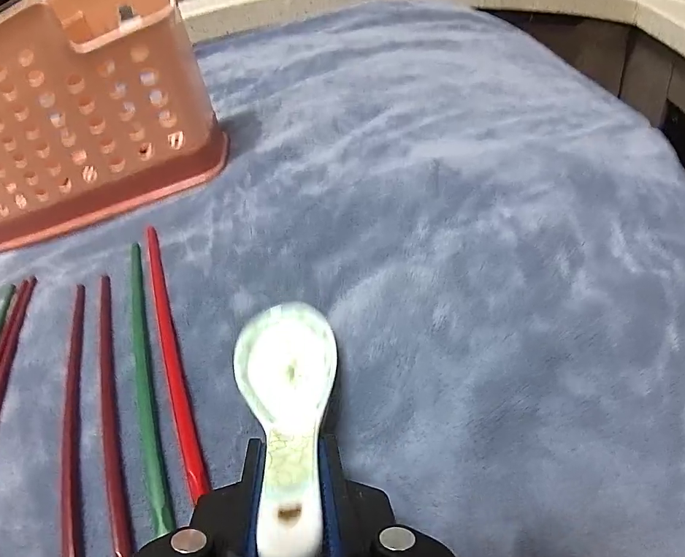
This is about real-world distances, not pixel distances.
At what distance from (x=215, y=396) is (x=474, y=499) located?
100mm

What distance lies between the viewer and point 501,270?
7.18 inches

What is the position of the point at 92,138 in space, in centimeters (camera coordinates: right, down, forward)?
(-13.7, -8.4, 21.9)

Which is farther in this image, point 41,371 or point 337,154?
point 337,154

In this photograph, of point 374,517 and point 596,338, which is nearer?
point 374,517

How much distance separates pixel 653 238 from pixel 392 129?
0.522 feet

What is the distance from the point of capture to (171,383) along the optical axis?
0.530 ft

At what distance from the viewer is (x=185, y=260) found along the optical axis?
0.210 meters

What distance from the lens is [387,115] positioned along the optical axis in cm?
27.5

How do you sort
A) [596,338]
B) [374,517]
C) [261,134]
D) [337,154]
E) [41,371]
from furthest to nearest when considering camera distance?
[261,134] > [337,154] > [41,371] > [596,338] > [374,517]

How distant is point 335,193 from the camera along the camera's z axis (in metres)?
0.227

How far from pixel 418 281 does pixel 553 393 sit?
0.071 meters

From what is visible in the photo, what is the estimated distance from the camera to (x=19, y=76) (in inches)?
7.04

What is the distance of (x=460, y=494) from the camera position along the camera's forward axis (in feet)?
0.415

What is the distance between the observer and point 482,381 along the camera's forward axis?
0.496ft

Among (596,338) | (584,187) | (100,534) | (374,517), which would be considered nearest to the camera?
(374,517)

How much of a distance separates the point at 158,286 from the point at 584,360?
0.608ft

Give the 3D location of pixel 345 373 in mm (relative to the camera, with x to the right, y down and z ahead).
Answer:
(1, 34, 161)

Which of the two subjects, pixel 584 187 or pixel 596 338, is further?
pixel 584 187

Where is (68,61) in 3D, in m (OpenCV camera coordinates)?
(-0.135, -0.119, 0.184)

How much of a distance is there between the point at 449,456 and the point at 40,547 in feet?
0.515

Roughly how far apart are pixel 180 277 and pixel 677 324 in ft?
0.742

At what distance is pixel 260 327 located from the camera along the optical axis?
0.527ft
